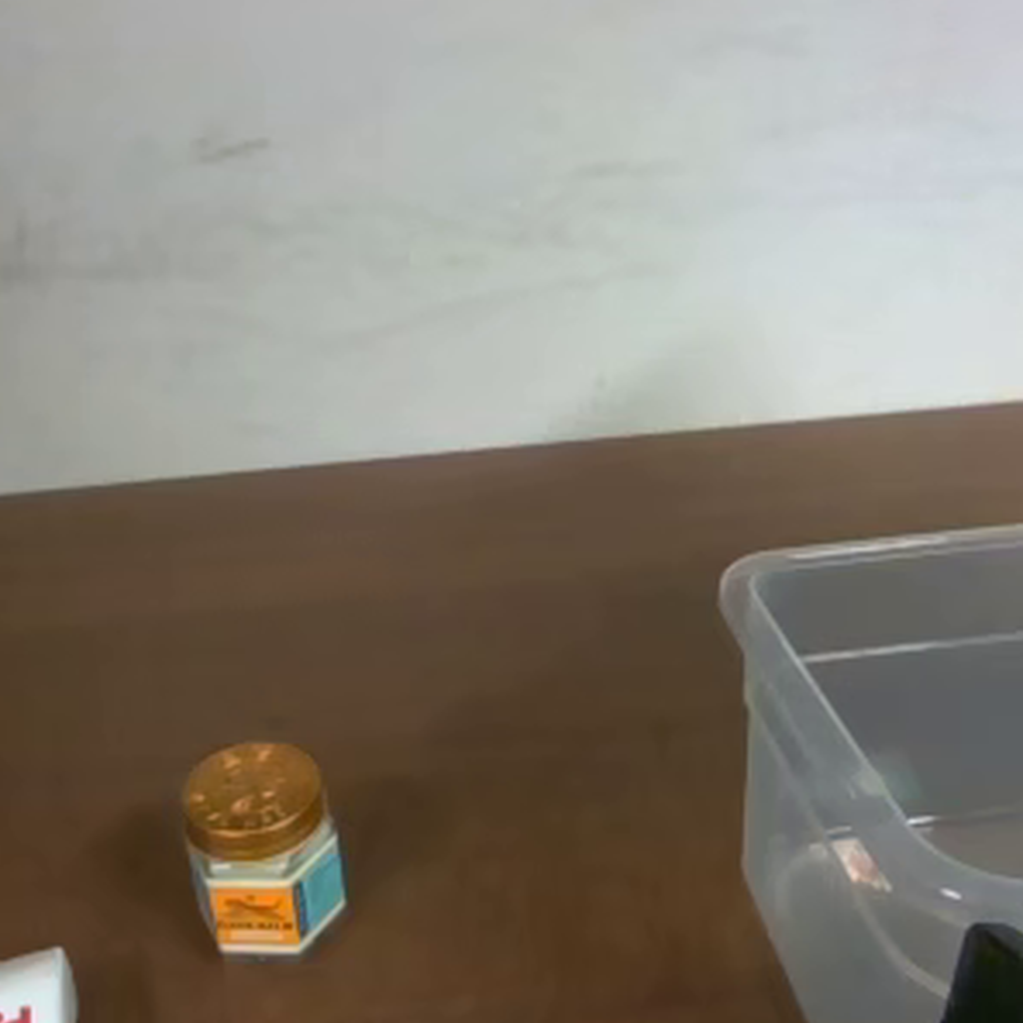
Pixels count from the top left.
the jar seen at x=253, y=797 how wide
3.8 cm
